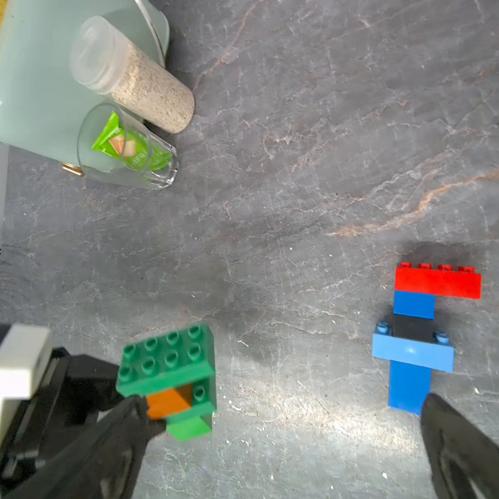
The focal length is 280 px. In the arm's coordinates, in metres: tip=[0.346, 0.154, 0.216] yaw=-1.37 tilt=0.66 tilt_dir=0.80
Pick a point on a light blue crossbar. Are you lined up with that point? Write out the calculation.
Light blue crossbar: at (413, 356)
Going straight down, the gripper lands at: (366, 315)
Offset right in the image ≈ 0.043 m
Offset up in the image ≈ -0.024 m
Image right, in the arm's axes = (cos(yaw), sin(yaw)) = (cos(-1.37), sin(-1.37)) = (0.199, -0.980)
Image up, in the arm's axes = (-sin(yaw), cos(yaw)) = (0.980, 0.199)
Move = offset right × image right + offset up × image up = 0.043 × (0.199, -0.980) + (-0.024) × (0.980, 0.199) = (-0.015, -0.047) m
New position = tip + move = (0.346, 0.154) + (-0.015, -0.047) = (0.331, 0.107) m
Length of the move = √((-0.015)² + (-0.047)²) = 0.049 m
Lined up (within 0.02 m)? 0.049 ≥ 0.02, so no
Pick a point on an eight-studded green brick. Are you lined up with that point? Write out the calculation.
Eight-studded green brick: at (168, 360)
Going straight down, the gripper lands at: (366, 315)
Offset right in the image ≈ -0.114 m
Offset up in the image ≈ -0.015 m
Image right, in the arm's axes = (cos(yaw), sin(yaw)) = (cos(-1.37), sin(-1.37)) = (0.199, -0.980)
Image up, in the arm's axes = (-sin(yaw), cos(yaw)) = (0.980, 0.199)
Move = offset right × image right + offset up × image up = -0.114 × (0.199, -0.980) + (-0.015) × (0.980, 0.199) = (-0.037, 0.109) m
New position = tip + move = (0.346, 0.154) + (-0.037, 0.109) = (0.309, 0.263) m
Length of the move = √((-0.037)² + 0.109²) = 0.115 m
Lined up (within 0.02 m)? 0.115 ≥ 0.02, so no
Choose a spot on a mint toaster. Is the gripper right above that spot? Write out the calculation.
Mint toaster: at (22, 86)
Going straight down, the gripper lands at: (366, 315)
Offset right in the image ≈ -0.318 m
Offset up in the image ≈ 0.216 m
Image right, in the arm's axes = (cos(yaw), sin(yaw)) = (cos(-1.37), sin(-1.37)) = (0.199, -0.980)
Image up, in the arm's axes = (-sin(yaw), cos(yaw)) = (0.980, 0.199)
Move = offset right × image right + offset up × image up = -0.318 × (0.199, -0.980) + 0.216 × (0.980, 0.199) = (0.148, 0.355) m
New position = tip + move = (0.346, 0.154) + (0.148, 0.355) = (0.494, 0.509) m
Length of the move = √(0.148² + 0.355²) = 0.385 m
Lined up (within 0.02 m)? 0.385 ≥ 0.02, so no
